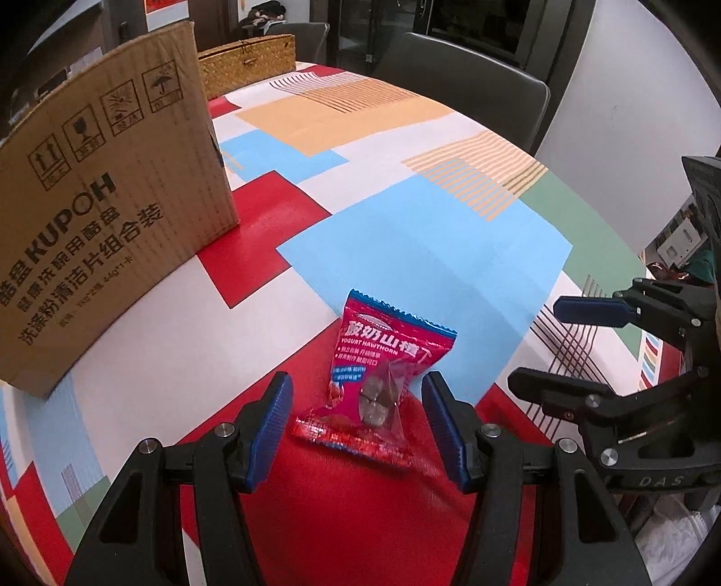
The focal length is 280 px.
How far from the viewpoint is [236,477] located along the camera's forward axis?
60 mm

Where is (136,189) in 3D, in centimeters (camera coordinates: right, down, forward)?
(-11.5, -6.1, 10.0)

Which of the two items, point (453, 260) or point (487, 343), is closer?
point (487, 343)

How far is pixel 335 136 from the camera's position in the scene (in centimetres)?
25.7

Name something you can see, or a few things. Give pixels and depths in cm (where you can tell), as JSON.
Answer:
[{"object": "brown cardboard box", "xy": [104, 208]}, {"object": "pink-red yogurt hawthorn snack packet", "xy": [378, 382], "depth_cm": 11.4}]

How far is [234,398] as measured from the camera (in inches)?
5.11

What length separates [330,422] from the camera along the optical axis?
0.111 meters

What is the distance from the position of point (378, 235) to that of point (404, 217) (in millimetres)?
30

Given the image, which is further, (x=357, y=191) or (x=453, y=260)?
(x=357, y=191)

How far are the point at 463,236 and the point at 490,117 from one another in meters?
0.378

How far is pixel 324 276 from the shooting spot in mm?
169

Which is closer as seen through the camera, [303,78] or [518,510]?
[518,510]

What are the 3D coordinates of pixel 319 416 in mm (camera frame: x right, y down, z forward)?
(-17, 47, 113)

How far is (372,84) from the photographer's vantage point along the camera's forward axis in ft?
1.193

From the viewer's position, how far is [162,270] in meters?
0.152

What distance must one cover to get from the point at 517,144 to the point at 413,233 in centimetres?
37.3

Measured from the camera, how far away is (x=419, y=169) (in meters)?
0.235

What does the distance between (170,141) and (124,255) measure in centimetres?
7.2
